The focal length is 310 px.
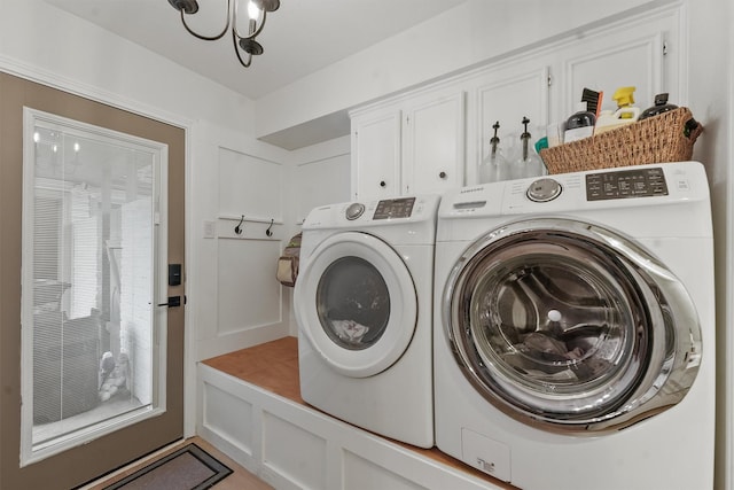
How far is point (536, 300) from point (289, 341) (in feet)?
6.92

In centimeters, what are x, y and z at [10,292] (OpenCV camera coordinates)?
(-162, 21, 141)

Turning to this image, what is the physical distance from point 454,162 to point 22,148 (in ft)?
6.85

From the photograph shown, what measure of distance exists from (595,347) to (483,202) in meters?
0.54

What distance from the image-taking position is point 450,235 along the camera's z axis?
3.60ft

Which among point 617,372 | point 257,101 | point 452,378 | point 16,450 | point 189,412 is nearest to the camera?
point 617,372

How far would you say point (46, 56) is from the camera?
1.52m

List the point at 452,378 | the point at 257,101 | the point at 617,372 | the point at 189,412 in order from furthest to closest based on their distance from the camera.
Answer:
the point at 257,101, the point at 189,412, the point at 452,378, the point at 617,372

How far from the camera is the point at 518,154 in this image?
4.66ft

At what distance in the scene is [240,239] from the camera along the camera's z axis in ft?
7.93

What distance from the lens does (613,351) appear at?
89 centimetres

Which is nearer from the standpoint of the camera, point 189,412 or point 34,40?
point 34,40

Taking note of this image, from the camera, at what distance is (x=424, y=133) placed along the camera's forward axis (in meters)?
1.77

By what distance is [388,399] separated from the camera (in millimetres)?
1196

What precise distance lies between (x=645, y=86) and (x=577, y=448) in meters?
1.34

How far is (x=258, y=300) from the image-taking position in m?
2.54

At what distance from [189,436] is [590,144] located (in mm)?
2680

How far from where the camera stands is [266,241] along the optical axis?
8.60 feet

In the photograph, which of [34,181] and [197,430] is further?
[197,430]

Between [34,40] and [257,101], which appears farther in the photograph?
[257,101]

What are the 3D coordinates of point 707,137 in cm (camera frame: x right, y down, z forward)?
(110, -35, 101)

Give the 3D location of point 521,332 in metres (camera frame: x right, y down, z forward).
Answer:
(0.51, 0.29, 1.04)

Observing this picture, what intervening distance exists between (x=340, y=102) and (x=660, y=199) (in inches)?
68.8
